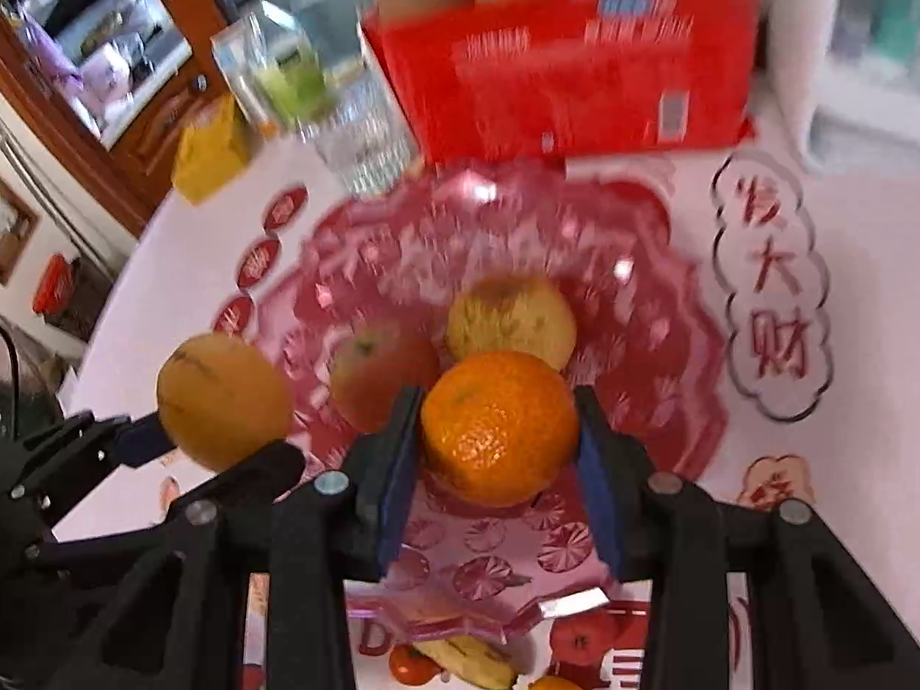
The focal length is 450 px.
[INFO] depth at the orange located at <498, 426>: 9cm.
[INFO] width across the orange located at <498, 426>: 4cm.
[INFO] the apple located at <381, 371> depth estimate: 24cm.
